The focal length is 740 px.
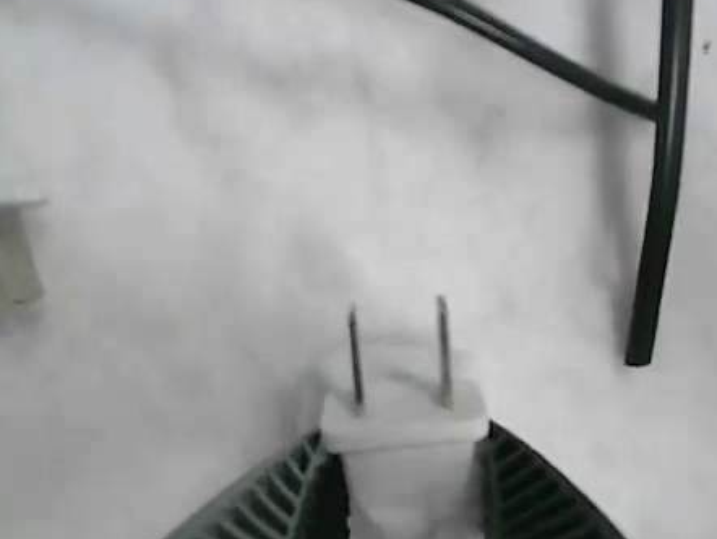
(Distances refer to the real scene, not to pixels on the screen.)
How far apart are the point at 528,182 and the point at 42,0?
0.291ft

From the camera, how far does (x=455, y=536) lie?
11.7cm

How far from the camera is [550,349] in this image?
5.45 inches

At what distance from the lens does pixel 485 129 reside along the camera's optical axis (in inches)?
5.15

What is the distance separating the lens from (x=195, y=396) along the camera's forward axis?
145mm

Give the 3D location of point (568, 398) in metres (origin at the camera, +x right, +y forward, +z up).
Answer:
(0.041, 0.141, -0.025)

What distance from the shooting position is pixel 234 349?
0.14m

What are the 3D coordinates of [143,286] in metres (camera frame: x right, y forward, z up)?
(-0.040, 0.140, -0.003)

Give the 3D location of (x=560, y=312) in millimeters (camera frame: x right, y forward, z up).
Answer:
(38, 137, -8)

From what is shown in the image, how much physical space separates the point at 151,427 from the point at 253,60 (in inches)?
2.89

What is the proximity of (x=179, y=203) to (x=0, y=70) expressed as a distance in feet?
0.12

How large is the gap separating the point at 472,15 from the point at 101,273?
0.08 metres

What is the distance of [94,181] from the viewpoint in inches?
5.34

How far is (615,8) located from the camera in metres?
0.13

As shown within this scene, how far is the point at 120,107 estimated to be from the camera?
13.2cm

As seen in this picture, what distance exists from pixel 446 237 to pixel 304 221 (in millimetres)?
26

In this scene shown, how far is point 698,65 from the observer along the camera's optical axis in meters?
0.13

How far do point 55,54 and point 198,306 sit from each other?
0.05 metres
